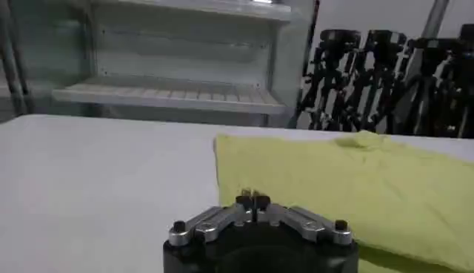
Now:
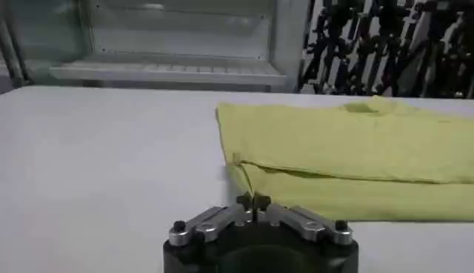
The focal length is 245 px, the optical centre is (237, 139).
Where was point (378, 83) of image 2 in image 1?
[373, 113]
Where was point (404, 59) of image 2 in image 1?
[398, 92]
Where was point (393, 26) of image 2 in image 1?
[387, 61]
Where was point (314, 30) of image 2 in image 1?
[312, 61]
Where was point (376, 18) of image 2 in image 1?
[371, 53]
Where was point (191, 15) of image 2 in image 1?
[193, 42]
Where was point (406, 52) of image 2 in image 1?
[399, 85]
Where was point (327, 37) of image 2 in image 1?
[324, 69]
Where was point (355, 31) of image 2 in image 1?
[351, 65]
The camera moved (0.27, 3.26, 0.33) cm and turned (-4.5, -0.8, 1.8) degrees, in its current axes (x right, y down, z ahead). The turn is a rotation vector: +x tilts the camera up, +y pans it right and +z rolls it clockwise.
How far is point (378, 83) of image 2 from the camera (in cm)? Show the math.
In image 1: (373, 113)
Lens distortion: small
Without the rotation = (373, 113) rotated by (4.5, 0.8, -1.8) degrees = (378, 89)
Disparity in y = 89 - 83 = 6 px, too small to triangulate
Estimated depth ~ 133.8 cm
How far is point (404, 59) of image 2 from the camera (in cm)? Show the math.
In image 1: (398, 92)
Lens distortion: small
Without the rotation = (398, 92) rotated by (4.5, 0.8, -1.8) degrees = (404, 66)
Disparity in y = 66 - 59 = 7 px, too small to triangulate
Estimated depth ~ 133.6 cm
